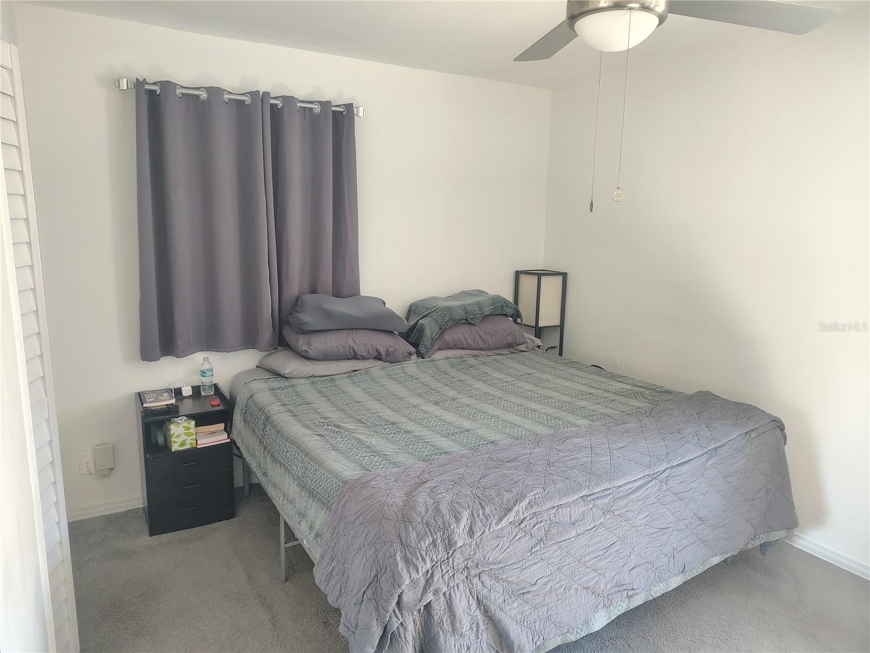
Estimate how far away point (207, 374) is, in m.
3.228
